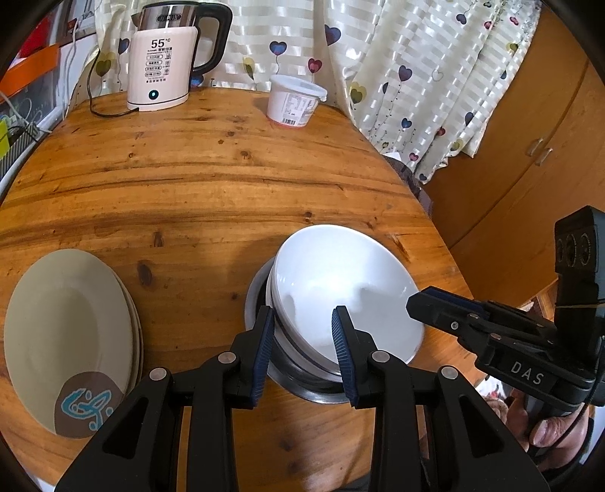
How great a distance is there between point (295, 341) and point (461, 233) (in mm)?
1051

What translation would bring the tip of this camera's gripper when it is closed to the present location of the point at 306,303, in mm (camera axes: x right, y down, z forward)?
(4, -1, 26)

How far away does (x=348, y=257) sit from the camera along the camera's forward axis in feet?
0.585

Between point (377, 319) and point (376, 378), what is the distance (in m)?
0.100

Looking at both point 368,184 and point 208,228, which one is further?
point 368,184

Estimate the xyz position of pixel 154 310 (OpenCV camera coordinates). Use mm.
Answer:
(-122, 47, 162)

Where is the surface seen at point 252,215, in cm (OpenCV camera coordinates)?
(-5.5, -4.3, 25.4)

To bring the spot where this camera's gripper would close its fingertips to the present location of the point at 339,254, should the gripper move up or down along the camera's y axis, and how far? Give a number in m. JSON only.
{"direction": "up", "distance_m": 0.034}

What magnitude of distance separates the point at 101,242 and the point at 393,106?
950 mm

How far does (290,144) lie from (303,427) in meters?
0.402

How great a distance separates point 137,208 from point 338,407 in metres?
0.282

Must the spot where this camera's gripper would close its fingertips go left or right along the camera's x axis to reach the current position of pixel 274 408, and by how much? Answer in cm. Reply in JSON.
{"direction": "left", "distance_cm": 2.0}

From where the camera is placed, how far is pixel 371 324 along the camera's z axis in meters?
0.164

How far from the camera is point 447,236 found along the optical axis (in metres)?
0.935

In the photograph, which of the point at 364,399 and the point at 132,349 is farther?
the point at 132,349

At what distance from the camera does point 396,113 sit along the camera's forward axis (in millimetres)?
743

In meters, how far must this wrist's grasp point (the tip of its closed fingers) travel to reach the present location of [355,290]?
0.066

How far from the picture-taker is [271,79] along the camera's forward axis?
1.146ft

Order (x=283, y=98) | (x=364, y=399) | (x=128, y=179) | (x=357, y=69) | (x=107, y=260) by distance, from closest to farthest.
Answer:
1. (x=364, y=399)
2. (x=107, y=260)
3. (x=128, y=179)
4. (x=283, y=98)
5. (x=357, y=69)

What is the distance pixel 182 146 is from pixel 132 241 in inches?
7.01

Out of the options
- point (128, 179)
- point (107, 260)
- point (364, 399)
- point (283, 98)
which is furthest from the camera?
point (283, 98)

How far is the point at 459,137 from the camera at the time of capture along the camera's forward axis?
0.706m

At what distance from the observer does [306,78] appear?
1.807 ft

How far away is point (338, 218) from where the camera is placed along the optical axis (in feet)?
0.982

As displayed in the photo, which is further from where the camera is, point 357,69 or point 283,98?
point 357,69

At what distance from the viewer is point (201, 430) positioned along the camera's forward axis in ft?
0.145

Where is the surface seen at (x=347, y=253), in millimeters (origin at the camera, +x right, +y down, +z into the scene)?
(36, 0, 178)
